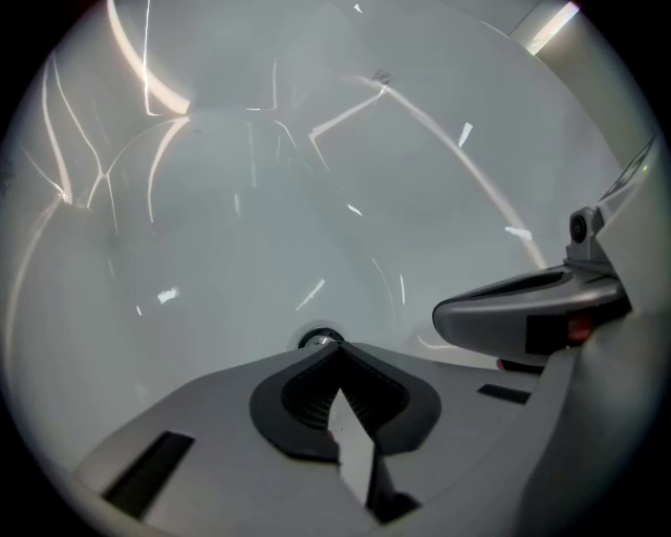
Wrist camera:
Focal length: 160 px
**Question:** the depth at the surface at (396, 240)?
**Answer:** 25.0cm

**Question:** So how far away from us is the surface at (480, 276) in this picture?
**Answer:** 17.4cm

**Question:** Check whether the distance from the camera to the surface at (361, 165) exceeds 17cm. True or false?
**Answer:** True

